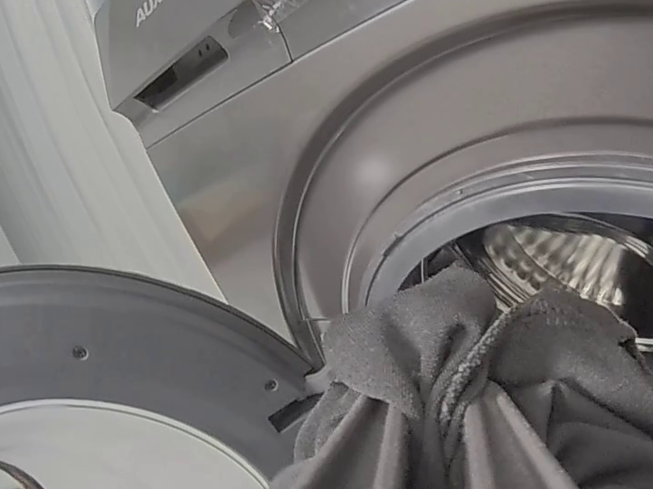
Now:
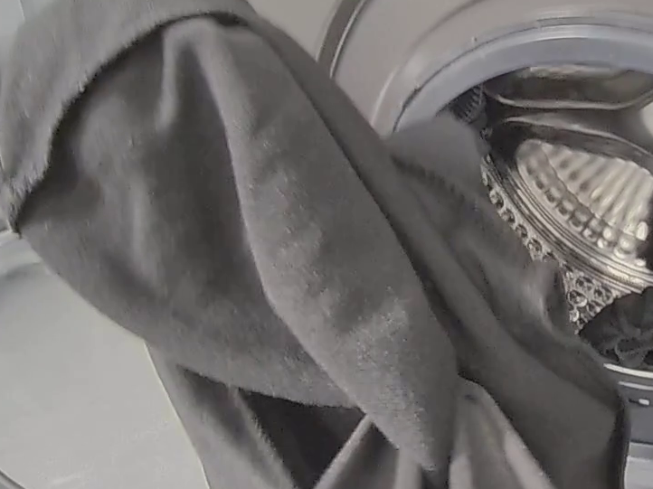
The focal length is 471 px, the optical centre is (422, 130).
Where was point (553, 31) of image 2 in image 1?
[545, 181]
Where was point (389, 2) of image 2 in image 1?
[357, 150]
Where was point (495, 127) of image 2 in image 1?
hidden
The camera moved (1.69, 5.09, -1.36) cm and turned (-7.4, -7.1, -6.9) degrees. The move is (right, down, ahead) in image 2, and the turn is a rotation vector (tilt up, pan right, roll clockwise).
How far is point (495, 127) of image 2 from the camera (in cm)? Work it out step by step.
Same point in image 1: hidden, so can't triangulate
Depth by eye: about 64.2 cm
